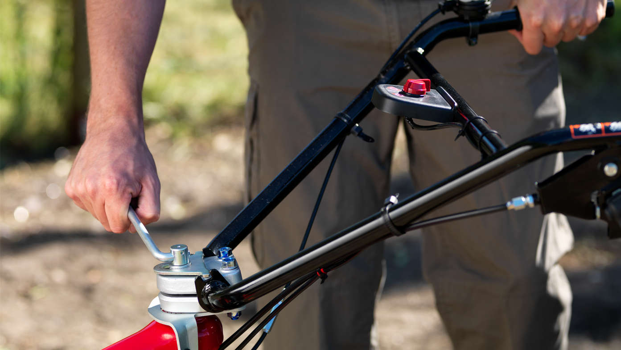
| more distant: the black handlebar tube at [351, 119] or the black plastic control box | the black handlebar tube |
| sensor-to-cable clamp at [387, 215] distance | 1.02 metres |
